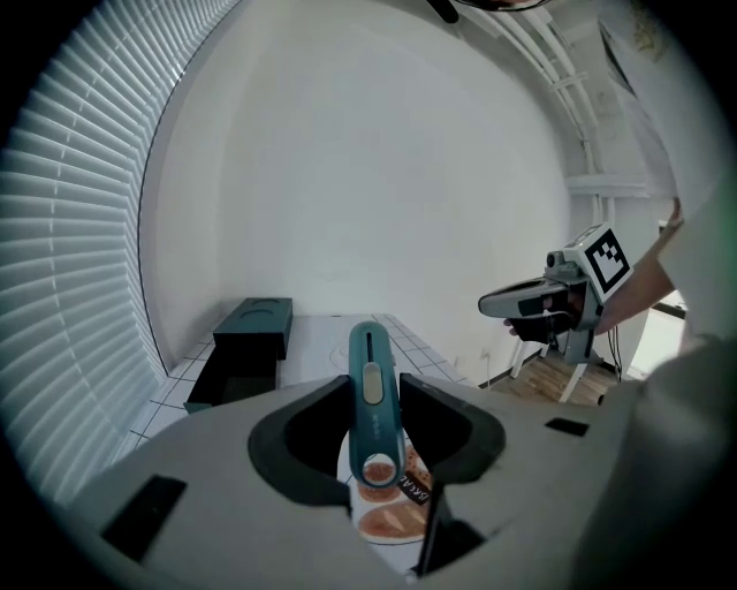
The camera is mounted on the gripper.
<question>How far does the point at 494,163 lie from the point of view of this shot in millimeters? Use a full sentence.</question>
<answer>The camera sees the point at 494,163 at a depth of 672 mm.</answer>
<question>How much distance separates the camera from the utility knife at 373,403 in millimeters? Use a full sentence.</question>
<answer>The z-distance from the camera to the utility knife at 373,403 is 88 mm.</answer>
<question>Depth of the point at 287,172 from the viewer in millimeters? Use a full sentence.</question>
<answer>The point at 287,172 is at a depth of 447 mm.</answer>
<question>What's the difference between how far the point at 527,235 is and how far the point at 400,428 is from the camera in millimeters? Use a full sentence.</question>
<answer>The extra depth of the point at 527,235 over the point at 400,428 is 790 mm.</answer>
<question>How far is the utility knife at 373,403 from the point at 407,269 in millimeters? Use a full sentence.</question>
<answer>The actual distance between the utility knife at 373,403 and the point at 407,269 is close to 595 mm.</answer>
<question>Tell me if the point at 351,243 is beyond 1000 mm from the camera.</question>
<answer>No</answer>
